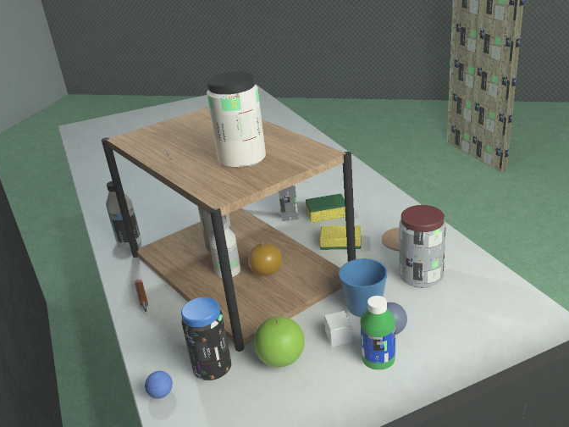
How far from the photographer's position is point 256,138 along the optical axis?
101.5 cm

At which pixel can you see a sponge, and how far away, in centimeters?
[337,237], 127.9 centimeters

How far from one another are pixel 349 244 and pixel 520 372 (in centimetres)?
42.0

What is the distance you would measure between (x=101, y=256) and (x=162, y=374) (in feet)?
1.59

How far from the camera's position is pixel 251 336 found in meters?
1.06

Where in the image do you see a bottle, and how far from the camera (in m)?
(118, 219), 1.340 m

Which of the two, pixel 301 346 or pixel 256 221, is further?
pixel 256 221

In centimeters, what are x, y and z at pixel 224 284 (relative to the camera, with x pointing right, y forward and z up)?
(-9.6, 97.3, -11.5)

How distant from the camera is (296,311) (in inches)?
43.69

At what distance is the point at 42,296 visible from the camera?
2348 millimetres

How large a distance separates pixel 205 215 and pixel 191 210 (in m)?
0.26

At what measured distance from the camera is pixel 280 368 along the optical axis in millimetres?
996

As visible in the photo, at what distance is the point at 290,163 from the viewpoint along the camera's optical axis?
102.9 cm

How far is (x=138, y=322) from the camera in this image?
1142mm

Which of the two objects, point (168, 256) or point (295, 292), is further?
point (168, 256)

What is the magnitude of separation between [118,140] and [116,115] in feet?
3.39

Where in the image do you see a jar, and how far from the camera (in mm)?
(236, 119), 982 mm

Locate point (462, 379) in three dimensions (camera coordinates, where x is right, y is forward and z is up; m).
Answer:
(0.283, 0.931, -0.264)

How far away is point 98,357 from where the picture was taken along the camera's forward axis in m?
2.11

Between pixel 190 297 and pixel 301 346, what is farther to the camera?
pixel 190 297
